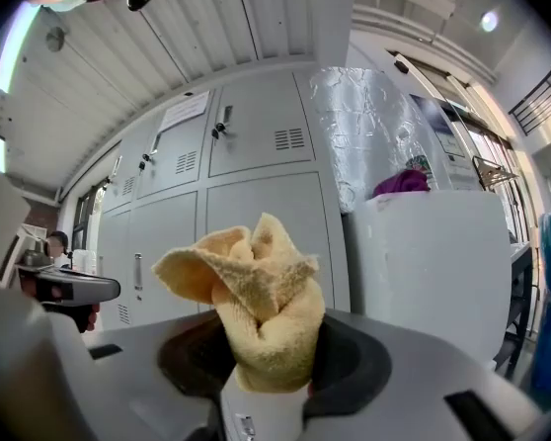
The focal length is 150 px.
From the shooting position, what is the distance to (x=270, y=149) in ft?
1.12

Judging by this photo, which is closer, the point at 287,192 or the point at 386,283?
the point at 386,283

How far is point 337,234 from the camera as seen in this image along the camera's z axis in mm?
276

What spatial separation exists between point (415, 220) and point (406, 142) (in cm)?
33.7

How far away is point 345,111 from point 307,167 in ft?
0.99

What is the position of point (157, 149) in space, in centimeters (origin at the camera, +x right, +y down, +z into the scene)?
(-40.7, -24.9, 41.6)

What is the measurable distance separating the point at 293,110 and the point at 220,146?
0.22m

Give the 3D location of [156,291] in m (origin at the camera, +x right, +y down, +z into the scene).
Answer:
(-0.308, 0.178, 0.302)

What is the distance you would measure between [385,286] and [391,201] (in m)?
0.14

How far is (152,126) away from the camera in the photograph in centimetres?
46.5

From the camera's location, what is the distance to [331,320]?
0.06 m

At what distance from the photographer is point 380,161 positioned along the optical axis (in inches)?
13.91

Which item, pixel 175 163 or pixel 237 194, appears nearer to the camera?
pixel 237 194

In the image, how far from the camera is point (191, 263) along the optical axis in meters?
0.08

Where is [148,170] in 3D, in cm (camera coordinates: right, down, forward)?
(-42.0, -17.0, 40.0)

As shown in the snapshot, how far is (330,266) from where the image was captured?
10.44 inches

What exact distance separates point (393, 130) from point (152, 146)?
0.82 m

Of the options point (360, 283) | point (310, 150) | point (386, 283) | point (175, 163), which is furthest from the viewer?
point (175, 163)

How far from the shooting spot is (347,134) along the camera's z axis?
1.256 feet

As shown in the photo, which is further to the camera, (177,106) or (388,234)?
(177,106)

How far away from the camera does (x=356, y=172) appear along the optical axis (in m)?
0.35

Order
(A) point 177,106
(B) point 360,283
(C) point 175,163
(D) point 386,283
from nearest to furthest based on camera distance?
(D) point 386,283 < (B) point 360,283 < (C) point 175,163 < (A) point 177,106

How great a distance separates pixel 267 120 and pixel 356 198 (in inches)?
12.27
